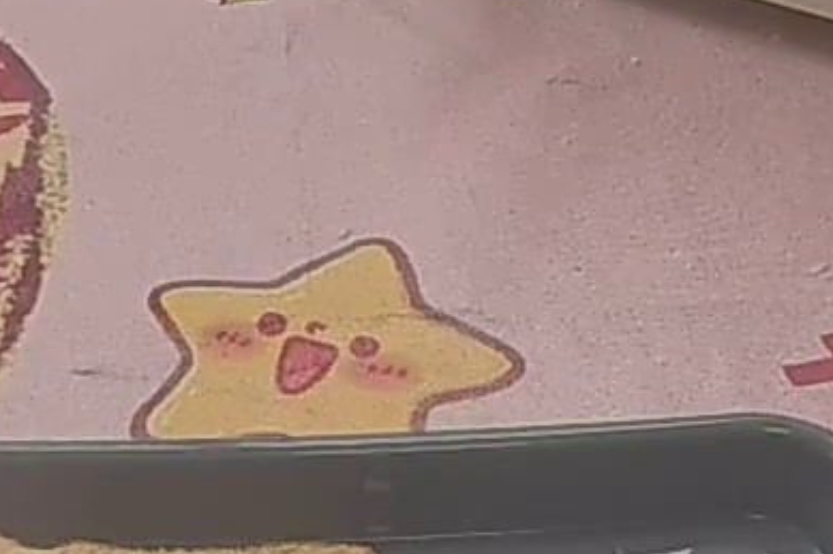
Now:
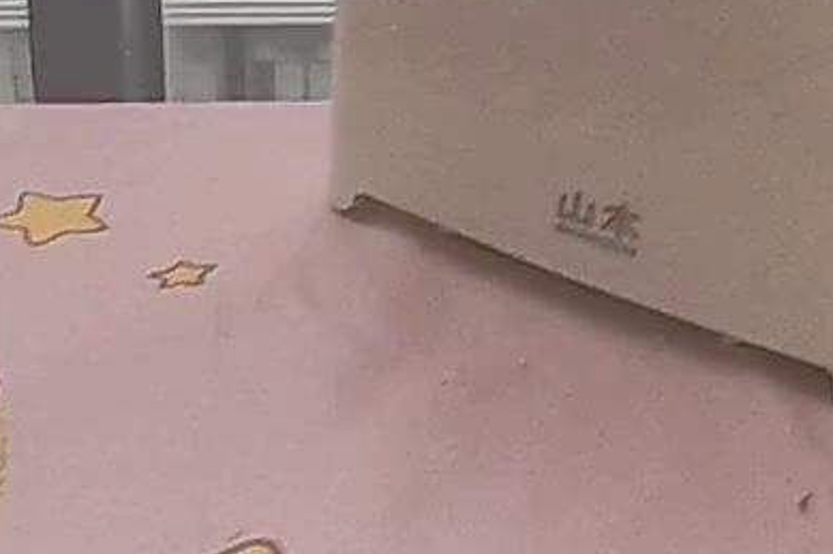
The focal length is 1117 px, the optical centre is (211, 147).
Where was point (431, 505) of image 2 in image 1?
[563, 204]
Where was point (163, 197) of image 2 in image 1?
out of view
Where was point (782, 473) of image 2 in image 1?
out of view
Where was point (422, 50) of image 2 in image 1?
out of view
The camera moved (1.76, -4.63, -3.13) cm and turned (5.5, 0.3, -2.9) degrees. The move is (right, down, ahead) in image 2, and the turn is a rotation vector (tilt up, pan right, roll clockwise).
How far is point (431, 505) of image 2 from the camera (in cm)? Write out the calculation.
Same point in image 1: (563, 204)
Lens distortion: too large to triangulate
Depth by eye ≈ 24.6 cm
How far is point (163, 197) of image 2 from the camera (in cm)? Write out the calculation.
Same point in image 1: out of view, so can't triangulate
Depth by eye ≈ 40.0 cm
